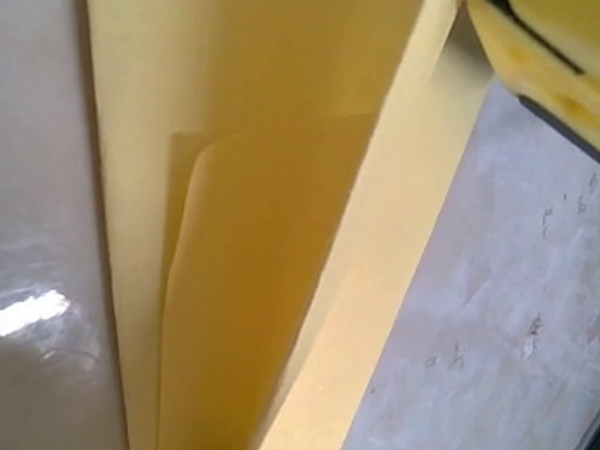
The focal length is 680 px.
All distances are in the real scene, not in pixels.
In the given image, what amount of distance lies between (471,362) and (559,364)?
0.339 ft

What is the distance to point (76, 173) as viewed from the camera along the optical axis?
0.062m

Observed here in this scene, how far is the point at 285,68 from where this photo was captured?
68mm

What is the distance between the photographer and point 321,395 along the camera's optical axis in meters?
0.109

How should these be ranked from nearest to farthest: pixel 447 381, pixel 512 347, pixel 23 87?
pixel 23 87 < pixel 447 381 < pixel 512 347

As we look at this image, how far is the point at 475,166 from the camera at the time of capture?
0.144 metres

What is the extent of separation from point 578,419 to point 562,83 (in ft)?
0.940

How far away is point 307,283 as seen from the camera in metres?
0.076

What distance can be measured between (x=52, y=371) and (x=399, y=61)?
4.5cm

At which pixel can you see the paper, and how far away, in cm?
(243,254), 7.4 cm

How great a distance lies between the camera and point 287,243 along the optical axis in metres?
0.074

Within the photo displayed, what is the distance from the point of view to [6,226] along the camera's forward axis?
57 millimetres

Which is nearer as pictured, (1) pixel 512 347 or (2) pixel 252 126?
(2) pixel 252 126

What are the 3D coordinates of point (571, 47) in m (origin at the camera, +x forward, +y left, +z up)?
(0.062, -0.023, 0.015)

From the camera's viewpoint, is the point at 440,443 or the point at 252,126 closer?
the point at 252,126

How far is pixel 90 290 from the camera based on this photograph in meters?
0.066

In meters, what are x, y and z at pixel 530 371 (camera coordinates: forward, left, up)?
(0.223, -0.074, -0.047)

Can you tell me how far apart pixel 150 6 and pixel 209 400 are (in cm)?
4.4
